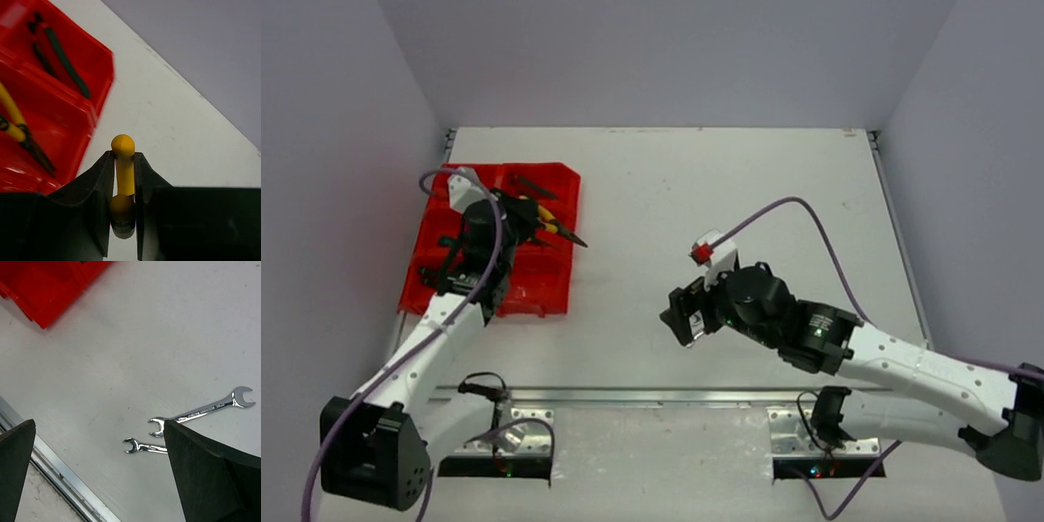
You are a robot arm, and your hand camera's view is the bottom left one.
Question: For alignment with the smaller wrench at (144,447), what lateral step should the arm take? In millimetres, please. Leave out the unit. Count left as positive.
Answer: -71

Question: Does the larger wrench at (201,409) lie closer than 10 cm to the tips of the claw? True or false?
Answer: False

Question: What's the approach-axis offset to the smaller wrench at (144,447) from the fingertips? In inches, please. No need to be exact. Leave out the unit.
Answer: 3

